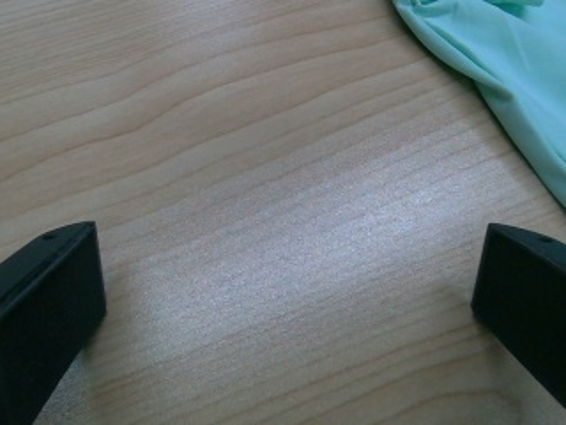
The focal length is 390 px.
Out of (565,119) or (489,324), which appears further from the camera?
(565,119)

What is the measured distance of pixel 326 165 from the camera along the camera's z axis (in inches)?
4.63

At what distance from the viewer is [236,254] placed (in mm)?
103

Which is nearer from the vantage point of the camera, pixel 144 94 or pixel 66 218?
pixel 66 218

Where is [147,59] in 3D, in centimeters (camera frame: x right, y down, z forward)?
(-4.8, -5.5, 13.3)

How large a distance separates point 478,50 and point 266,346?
0.12m

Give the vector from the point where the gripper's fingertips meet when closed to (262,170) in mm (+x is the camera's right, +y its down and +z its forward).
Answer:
(-7, -20, 1)

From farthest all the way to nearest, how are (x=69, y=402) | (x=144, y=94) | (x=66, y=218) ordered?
(x=144, y=94) → (x=66, y=218) → (x=69, y=402)

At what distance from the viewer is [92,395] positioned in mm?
85

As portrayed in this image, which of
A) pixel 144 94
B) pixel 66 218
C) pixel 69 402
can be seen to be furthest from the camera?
pixel 144 94

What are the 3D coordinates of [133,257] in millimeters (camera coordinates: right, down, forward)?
(-40, 12, 101)

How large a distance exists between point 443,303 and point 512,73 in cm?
8.5

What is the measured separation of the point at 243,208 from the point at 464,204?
0.209ft

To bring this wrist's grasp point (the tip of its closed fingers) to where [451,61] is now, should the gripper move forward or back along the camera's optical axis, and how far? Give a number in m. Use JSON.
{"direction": "forward", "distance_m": 0.020}

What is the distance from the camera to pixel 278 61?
0.446 ft

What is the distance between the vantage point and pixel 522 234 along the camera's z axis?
8.2 centimetres

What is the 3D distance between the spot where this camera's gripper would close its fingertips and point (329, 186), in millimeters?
20

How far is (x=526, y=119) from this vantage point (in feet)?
0.40

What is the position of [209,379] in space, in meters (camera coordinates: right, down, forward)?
(-0.017, 0.039, 0.089)

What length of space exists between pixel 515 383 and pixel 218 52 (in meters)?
0.13

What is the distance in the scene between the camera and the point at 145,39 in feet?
0.45

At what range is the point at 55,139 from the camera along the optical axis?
0.12m

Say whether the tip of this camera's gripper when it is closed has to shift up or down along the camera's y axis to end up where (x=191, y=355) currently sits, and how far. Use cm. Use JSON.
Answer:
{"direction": "down", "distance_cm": 2.7}

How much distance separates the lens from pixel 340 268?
10.3cm

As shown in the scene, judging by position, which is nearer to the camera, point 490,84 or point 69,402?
point 69,402

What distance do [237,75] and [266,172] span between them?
0.04 meters

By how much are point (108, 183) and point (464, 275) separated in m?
0.10
